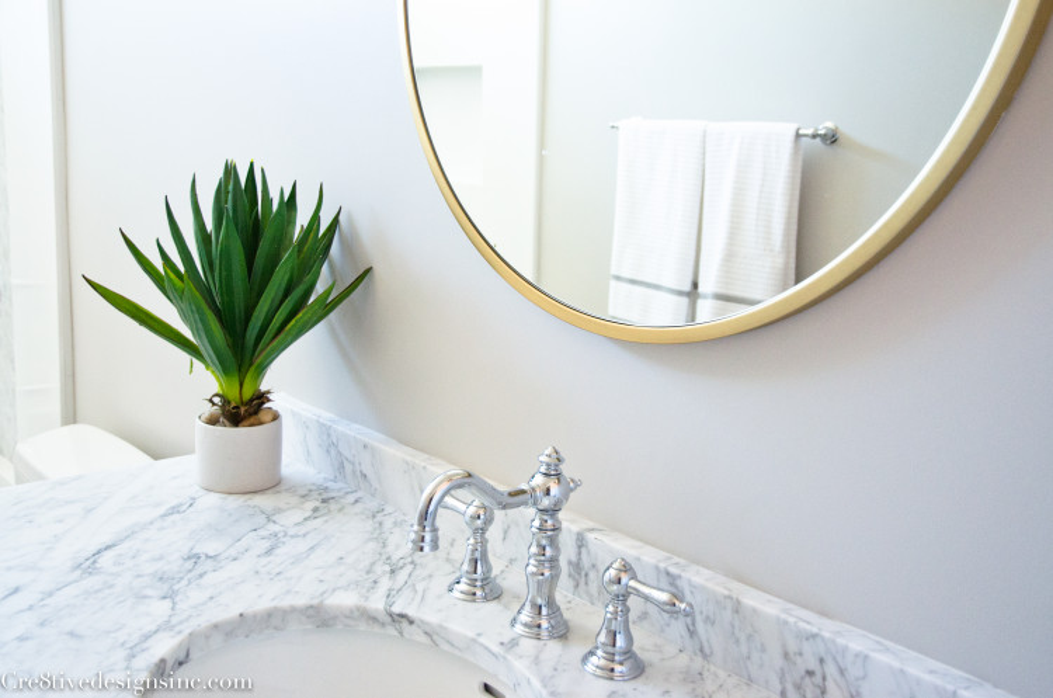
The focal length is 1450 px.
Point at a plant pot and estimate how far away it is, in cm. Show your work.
Location: (239, 457)
Edge pixels: (197, 458), (281, 455)
Size in pixels = √((281 - 197)² + (458 - 455)²) = 84 px
Actual size ≈ 9.4 cm
Distance from the camera = focal length × actual size / size in pixels = 1450 × 9.4 / 84 = 162.3 cm
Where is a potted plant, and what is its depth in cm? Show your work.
Location: (239, 313)
Edge pixels: (230, 490), (250, 165)
Size in pixels = √((250 - 230)² + (490 - 165)²) = 326 px
Actual size ≈ 36.1 cm
Distance from the camera = focal length × actual size / size in pixels = 1450 × 36.1 / 326 = 160.6 cm
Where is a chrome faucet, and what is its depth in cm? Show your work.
Location: (541, 528)
Edge pixels: (466, 471), (566, 632)
Size in pixels = √((566 - 466)² + (632 - 471)²) = 190 px
Actual size ≈ 17.2 cm
Distance from the camera = focal length × actual size / size in pixels = 1450 × 17.2 / 190 = 131.3 cm
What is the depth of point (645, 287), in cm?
131.1
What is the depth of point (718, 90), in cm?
123.9
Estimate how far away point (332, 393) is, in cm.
173.1
